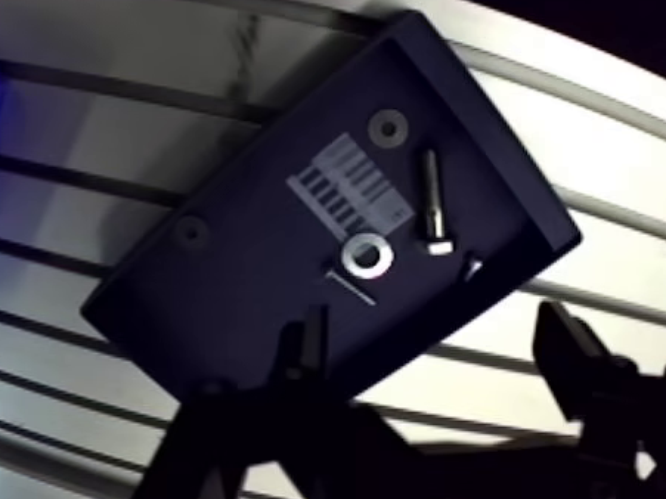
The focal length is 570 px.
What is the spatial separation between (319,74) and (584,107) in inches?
4.88

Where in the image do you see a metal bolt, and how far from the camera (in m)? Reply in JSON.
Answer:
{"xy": [431, 200], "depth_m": 0.246}

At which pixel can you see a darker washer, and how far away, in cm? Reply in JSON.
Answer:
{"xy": [387, 127], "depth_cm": 24.3}

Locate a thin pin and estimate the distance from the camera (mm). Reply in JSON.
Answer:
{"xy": [352, 285], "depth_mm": 273}

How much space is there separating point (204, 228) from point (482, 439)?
0.211 meters

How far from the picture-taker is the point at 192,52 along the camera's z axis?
0.236 m

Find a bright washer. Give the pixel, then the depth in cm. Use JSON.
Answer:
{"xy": [369, 254], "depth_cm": 26.9}

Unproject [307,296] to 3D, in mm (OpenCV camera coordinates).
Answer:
(-12, 23, 281)

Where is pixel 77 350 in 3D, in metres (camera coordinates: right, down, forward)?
(-0.152, 0.060, 0.309)

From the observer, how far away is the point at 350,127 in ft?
0.799

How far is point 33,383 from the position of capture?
1.079ft

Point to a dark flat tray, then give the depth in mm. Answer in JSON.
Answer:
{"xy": [231, 296], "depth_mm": 282}

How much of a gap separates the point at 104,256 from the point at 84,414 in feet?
0.398

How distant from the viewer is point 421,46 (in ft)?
0.675

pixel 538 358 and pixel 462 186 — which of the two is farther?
pixel 462 186

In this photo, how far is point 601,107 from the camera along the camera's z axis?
0.246m

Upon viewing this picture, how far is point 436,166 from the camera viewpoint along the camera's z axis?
24.1 cm

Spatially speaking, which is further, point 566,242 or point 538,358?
point 566,242

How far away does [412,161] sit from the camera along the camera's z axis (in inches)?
9.83

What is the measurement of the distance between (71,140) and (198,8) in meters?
0.091

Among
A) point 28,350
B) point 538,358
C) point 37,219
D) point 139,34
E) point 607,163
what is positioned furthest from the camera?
point 28,350

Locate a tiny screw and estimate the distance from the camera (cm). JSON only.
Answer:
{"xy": [473, 269], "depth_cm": 26.7}

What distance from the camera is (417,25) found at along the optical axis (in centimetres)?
20.2
